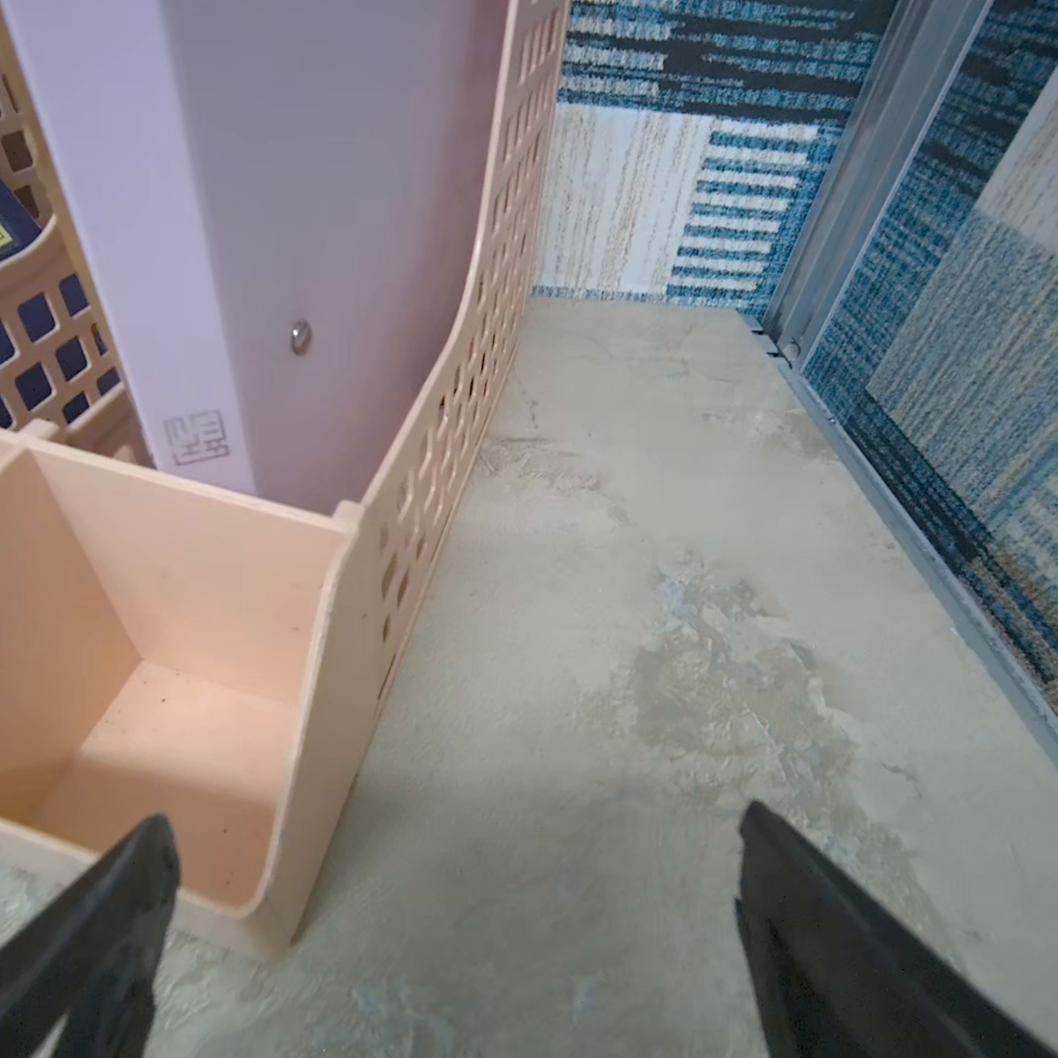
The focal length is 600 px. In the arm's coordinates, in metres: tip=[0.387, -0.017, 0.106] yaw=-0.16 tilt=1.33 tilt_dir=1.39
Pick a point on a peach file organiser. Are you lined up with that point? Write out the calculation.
Peach file organiser: pixel (134, 585)
Spot straight below the gripper: (428, 1017)
Offset right in the image ≈ -0.090 m
Offset up in the image ≈ 0.077 m
Image right, in the arm's axes = (cos(yaw), sin(yaw)) = (cos(-0.16), sin(-0.16)) = (0.987, -0.159)
Image up, in the arm's axes = (-sin(yaw), cos(yaw)) = (0.159, 0.987)
Move = offset right × image right + offset up × image up = -0.090 × (0.987, -0.159) + 0.077 × (0.159, 0.987) = (-0.077, 0.090) m
Target = tip + move = (0.387, -0.017) + (-0.077, 0.090) = (0.310, 0.073) m
Distance to move = √((-0.077)² + 0.090²) = 0.118 m
Lined up (within 0.02 m)? 0.118 ≥ 0.02, so no
